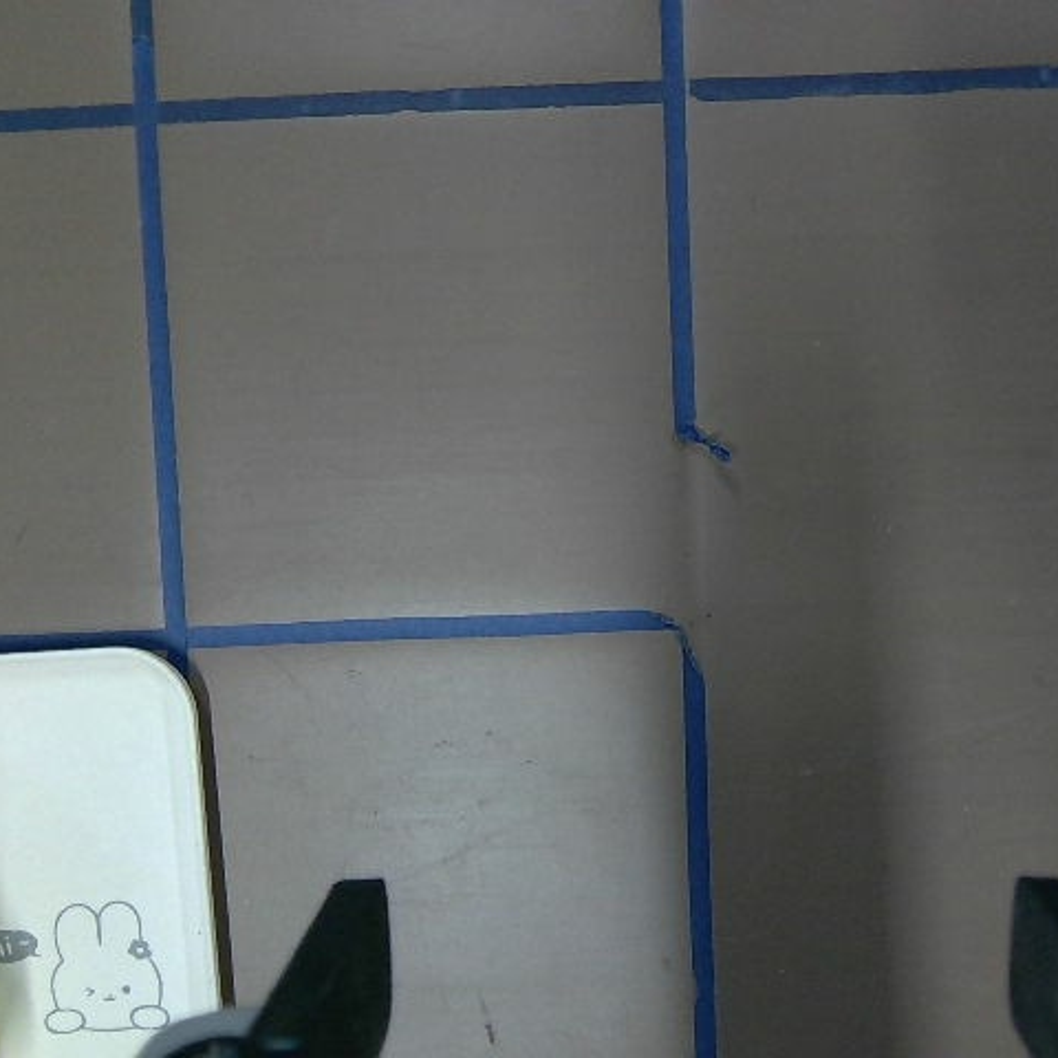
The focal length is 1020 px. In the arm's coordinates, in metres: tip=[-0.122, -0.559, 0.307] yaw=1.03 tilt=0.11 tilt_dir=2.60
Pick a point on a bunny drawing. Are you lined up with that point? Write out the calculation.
Bunny drawing: pixel (104, 979)
Where the gripper would land: (665, 655)
Offset right in the image: about -0.270 m
Offset up in the image: about -0.151 m
Image right, in the arm's axes = (cos(yaw), sin(yaw)) = (cos(1.03), sin(1.03)) = (0.515, 0.857)
Image up, in the arm's axes = (-sin(yaw), cos(yaw)) = (-0.857, 0.515)
Move = offset right * image right + offset up * image up = -0.270 * (0.515, 0.857) + (-0.151) * (-0.857, 0.515) = (-0.010, -0.309) m
Target = tip + move = (-0.122, -0.559) + (-0.010, -0.309) = (-0.132, -0.868) m
Distance to move = sqrt((-0.010)^2 + (-0.309)^2) = 0.309 m
Lined up (within 0.02 m)? 0.309 >= 0.02, so no
